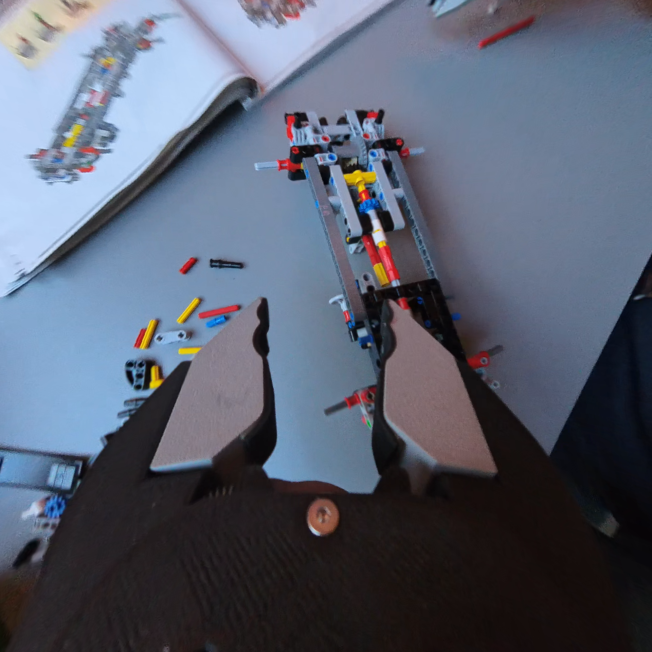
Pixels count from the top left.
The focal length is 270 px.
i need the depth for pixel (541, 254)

About 235 millimeters

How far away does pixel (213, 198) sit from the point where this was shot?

About 232 millimeters

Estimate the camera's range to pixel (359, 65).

About 254 millimeters

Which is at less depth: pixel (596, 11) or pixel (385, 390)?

Pixel (385, 390)

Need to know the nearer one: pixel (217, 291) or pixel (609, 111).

Pixel (217, 291)

